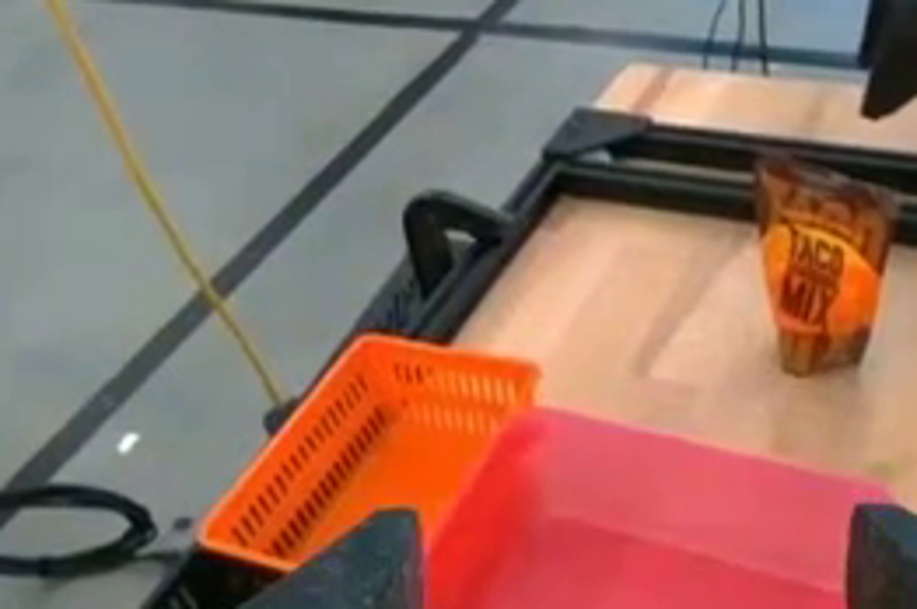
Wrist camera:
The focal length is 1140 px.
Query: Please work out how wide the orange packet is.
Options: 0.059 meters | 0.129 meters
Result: 0.059 meters
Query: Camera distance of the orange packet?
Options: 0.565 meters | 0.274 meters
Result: 0.565 meters
